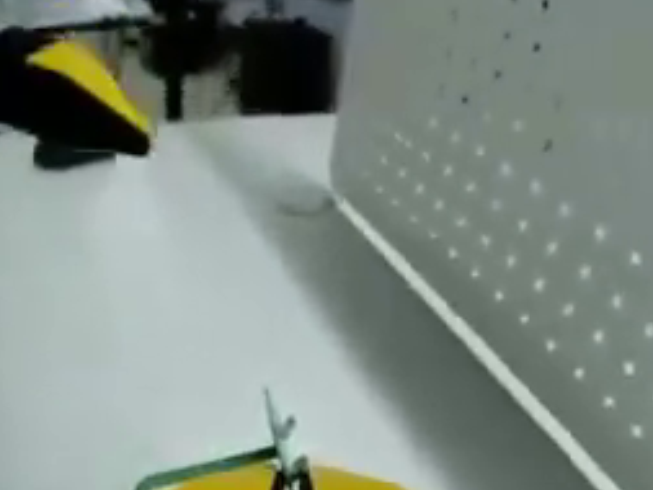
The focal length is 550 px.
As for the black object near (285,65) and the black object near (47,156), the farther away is the black object near (285,65).
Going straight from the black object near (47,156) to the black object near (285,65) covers 220.7 cm.
